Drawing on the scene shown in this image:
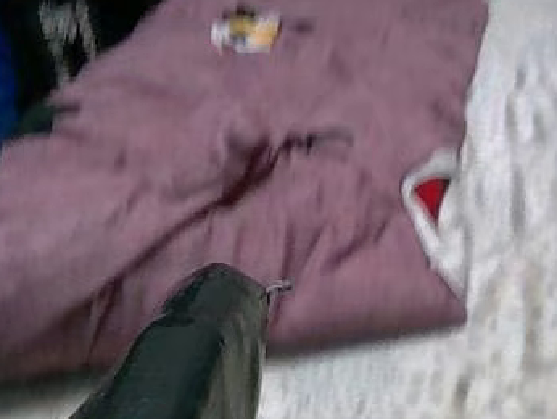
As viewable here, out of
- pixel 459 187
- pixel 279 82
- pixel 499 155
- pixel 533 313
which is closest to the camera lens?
pixel 533 313

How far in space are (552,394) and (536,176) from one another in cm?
23.2

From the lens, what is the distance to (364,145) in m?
0.490

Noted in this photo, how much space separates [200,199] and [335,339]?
4.19 inches

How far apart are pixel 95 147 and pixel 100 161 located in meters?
0.029

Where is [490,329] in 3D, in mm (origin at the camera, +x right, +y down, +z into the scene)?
(122, 69, 363)

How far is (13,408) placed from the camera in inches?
13.67

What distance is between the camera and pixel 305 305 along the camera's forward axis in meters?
0.353

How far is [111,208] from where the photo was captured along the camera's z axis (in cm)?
35.6

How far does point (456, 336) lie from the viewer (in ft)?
1.181

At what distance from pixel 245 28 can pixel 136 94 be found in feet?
0.678

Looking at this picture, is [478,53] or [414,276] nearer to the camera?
[414,276]

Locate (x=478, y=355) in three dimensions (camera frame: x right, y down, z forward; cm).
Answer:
(11.0, 8.0, 34.6)

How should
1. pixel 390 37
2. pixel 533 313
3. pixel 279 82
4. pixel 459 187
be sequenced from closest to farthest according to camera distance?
pixel 533 313
pixel 459 187
pixel 279 82
pixel 390 37

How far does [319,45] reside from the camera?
2.374 feet

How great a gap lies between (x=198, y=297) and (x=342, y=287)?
0.926 feet

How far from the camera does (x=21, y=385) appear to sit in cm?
35.9

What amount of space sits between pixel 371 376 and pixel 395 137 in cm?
20.9

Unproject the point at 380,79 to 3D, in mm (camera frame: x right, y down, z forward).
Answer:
(96, -120, 614)

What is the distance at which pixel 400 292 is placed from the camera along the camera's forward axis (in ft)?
1.191

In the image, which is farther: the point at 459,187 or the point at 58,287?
the point at 459,187

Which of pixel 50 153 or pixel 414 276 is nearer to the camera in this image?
pixel 414 276

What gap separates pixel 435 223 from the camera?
1.389 feet
